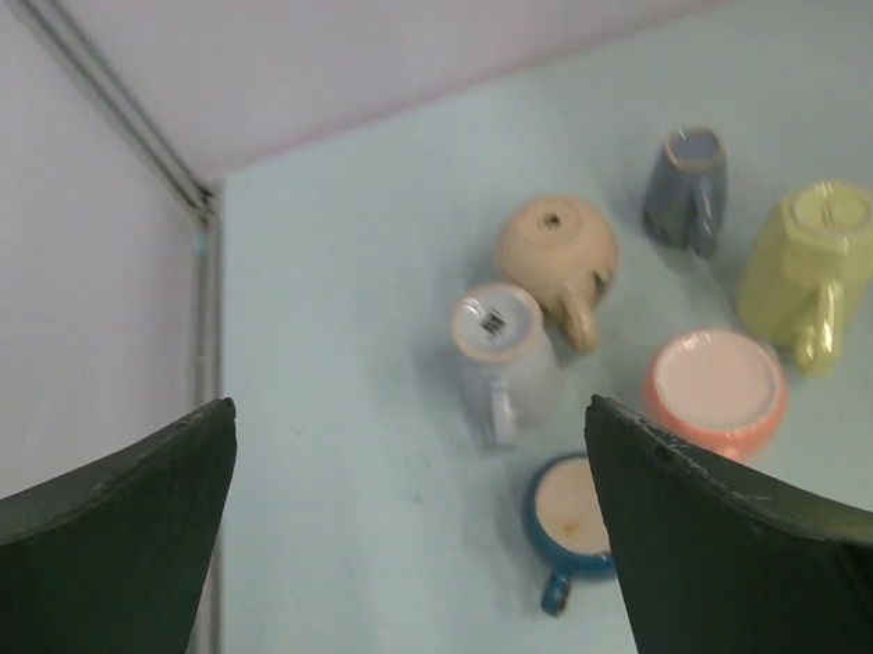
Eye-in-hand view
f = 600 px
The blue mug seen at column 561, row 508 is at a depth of 38 cm.
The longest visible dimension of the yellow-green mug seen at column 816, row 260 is 12 cm.
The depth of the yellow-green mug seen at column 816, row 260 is 38 cm.
